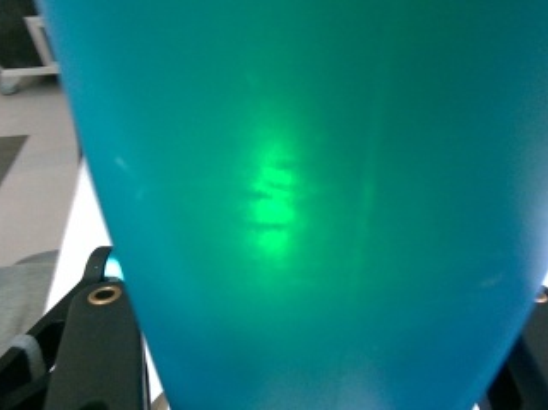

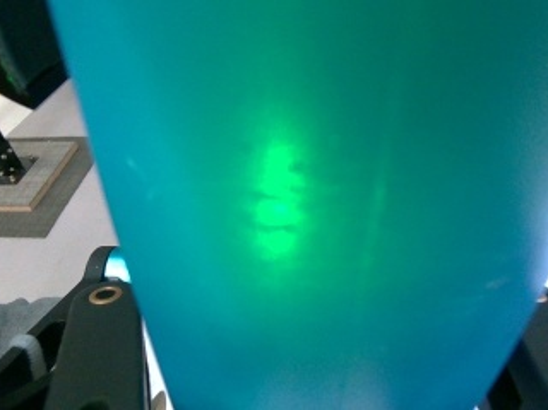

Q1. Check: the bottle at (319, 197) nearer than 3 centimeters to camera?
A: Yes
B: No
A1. B

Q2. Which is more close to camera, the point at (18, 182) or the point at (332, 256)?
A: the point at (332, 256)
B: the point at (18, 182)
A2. A

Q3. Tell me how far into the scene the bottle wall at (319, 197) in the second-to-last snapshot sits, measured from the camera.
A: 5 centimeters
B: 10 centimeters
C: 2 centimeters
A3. A

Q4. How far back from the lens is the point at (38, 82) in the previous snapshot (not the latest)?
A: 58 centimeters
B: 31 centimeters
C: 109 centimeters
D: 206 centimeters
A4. D

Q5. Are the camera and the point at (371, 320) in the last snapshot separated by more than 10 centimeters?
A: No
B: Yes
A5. A

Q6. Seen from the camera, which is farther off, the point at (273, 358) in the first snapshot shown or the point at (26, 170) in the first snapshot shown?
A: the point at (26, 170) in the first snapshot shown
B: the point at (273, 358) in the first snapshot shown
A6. A

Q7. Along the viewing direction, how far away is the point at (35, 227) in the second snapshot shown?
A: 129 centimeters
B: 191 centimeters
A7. A

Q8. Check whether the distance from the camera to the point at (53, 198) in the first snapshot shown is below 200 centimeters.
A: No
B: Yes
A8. B

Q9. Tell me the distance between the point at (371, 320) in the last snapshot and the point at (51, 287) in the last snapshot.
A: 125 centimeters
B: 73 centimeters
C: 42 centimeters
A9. A

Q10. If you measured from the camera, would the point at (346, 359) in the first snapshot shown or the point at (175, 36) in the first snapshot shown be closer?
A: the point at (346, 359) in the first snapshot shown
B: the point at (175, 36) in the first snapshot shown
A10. B

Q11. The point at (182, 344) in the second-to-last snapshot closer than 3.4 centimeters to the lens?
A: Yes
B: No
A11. B

